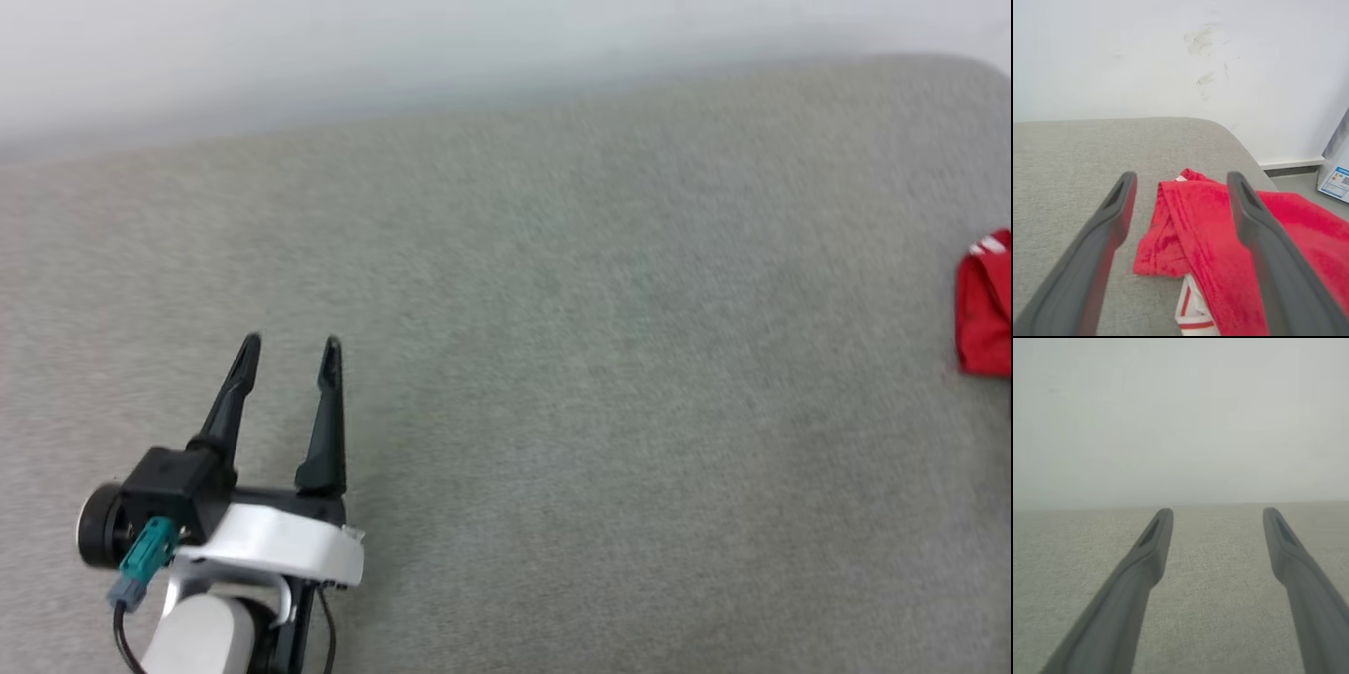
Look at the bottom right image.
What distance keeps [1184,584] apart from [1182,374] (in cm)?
39.8

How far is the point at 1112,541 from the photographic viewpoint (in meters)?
0.327

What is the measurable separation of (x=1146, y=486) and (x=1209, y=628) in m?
0.400

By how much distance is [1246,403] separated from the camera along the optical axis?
19.25 inches

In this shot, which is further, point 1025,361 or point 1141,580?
point 1025,361

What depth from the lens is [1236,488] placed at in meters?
0.594

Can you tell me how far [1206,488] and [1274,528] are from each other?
501 millimetres

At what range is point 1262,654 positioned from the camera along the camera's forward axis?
0.620ft

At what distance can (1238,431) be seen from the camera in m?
0.519

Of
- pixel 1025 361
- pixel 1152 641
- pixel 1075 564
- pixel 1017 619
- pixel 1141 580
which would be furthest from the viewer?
pixel 1025 361

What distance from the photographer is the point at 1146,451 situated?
0.523 m

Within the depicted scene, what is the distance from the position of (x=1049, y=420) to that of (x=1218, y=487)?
1.233 feet

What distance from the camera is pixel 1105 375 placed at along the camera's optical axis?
44.6 centimetres

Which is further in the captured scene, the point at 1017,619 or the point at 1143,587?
the point at 1017,619

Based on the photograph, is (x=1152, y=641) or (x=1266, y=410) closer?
(x=1152, y=641)

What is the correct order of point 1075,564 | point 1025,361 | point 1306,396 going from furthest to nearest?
point 1306,396 → point 1025,361 → point 1075,564

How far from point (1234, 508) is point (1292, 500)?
0.320 metres

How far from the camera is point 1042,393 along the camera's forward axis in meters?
0.454

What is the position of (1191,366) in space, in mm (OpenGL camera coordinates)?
(18, 277, -446)

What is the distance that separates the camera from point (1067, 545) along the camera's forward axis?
31.9cm

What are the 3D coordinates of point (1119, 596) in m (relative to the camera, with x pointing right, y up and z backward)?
(-0.017, -0.025, -0.069)

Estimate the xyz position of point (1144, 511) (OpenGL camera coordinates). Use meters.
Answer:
(-0.061, -0.007, -0.417)

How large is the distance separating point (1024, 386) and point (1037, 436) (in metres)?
0.089
